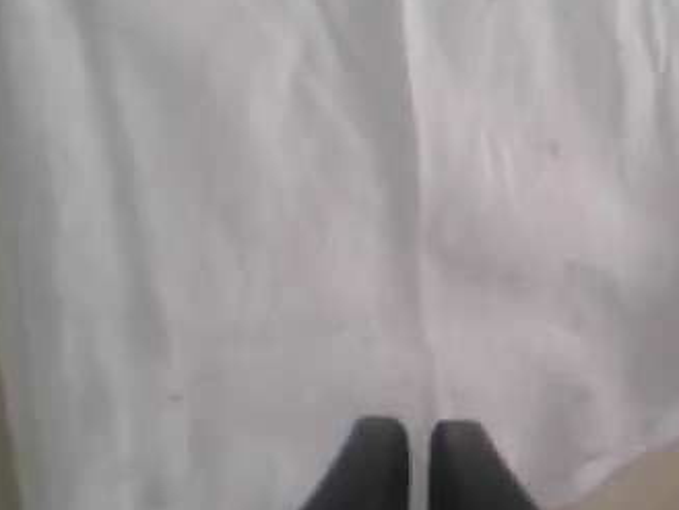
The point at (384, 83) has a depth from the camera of 237 mm.
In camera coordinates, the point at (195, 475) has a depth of 210 mm.
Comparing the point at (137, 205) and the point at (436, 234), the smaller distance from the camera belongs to the point at (137, 205).
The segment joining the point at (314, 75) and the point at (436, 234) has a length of 52 mm.
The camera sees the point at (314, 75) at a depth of 224 mm.
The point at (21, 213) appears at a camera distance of 186 mm.
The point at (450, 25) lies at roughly 249 mm from the camera.
